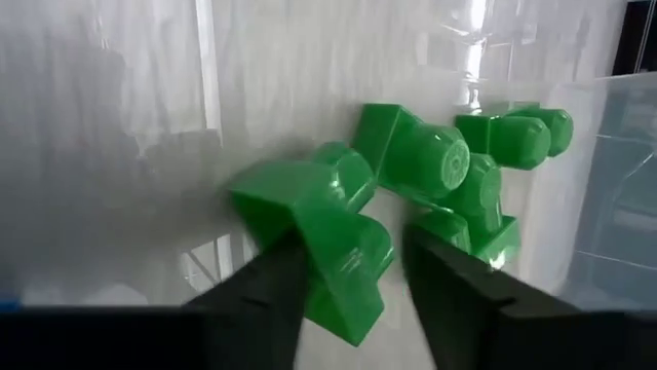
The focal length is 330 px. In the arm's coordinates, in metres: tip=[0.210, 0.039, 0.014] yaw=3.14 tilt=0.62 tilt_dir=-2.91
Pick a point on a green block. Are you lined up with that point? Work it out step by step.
Green block: at (320, 228)
Going straight down, the gripper lands at: (353, 240)
Gap right in the picture ~ -0.013 m
Gap up in the picture ~ 0.007 m
Picture right, in the arm's axes = (cos(yaw), sin(yaw)) = (cos(3.14), sin(3.14)) = (-1.000, 0.002)
Picture up, in the arm's axes = (-sin(yaw), cos(yaw)) = (-0.002, -1.000)
Move = gap right * picture right + gap up * picture up = -0.013 * (-1.000, 0.002) + 0.007 * (-0.002, -1.000) = (0.013, -0.007) m
Target = tip + move = (0.210, 0.039) + (0.013, -0.007) = (0.223, 0.032) m
Distance to move = sqrt(0.013**2 + (-0.007)**2) = 0.015 m
Lined up (within 0.02 m)? 0.015 < 0.02, so yes
